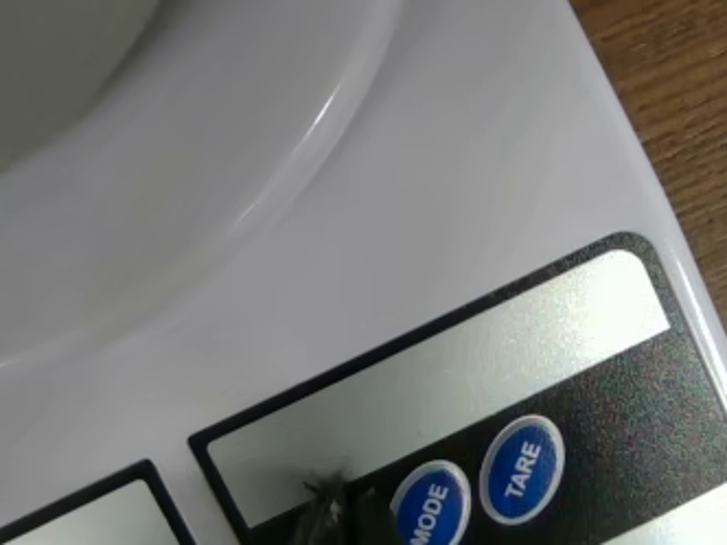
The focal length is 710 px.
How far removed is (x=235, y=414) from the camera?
0.316 feet

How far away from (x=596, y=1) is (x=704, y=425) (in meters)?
0.072

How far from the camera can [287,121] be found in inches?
3.37

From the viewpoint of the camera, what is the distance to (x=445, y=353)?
0.097 metres

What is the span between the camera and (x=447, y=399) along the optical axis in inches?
3.85

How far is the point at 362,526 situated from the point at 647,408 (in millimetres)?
45

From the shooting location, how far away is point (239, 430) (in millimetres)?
96

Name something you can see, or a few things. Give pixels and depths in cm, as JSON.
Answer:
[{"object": "scale", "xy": [537, 217], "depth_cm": 9.8}, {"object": "MODE button", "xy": [430, 508], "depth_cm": 9.8}]

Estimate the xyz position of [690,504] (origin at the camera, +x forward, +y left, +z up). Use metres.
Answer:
(0.100, -0.047, -0.033)

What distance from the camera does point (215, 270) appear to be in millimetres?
89

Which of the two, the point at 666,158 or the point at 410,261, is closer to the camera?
the point at 410,261

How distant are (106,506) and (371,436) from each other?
3.7 centimetres

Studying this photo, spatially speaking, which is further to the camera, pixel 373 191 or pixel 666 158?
pixel 666 158

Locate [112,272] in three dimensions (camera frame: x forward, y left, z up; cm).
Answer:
(8.4, 3.0, 0.0)

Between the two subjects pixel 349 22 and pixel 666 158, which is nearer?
pixel 349 22

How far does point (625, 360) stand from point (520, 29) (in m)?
0.048

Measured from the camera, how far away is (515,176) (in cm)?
9.8

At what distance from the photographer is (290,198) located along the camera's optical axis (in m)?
0.090
